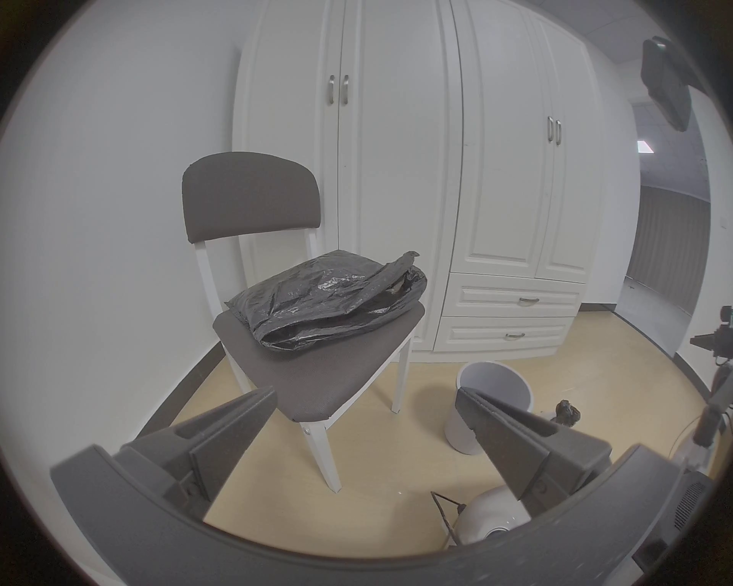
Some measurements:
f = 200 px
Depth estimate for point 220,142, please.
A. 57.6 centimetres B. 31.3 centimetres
A
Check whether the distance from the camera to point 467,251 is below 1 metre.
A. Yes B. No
A
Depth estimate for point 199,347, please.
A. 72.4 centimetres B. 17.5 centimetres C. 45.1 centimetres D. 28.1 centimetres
A
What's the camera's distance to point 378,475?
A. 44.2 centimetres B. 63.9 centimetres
A
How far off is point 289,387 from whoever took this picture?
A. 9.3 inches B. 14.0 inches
A
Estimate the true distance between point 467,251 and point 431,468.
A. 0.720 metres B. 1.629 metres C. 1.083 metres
A
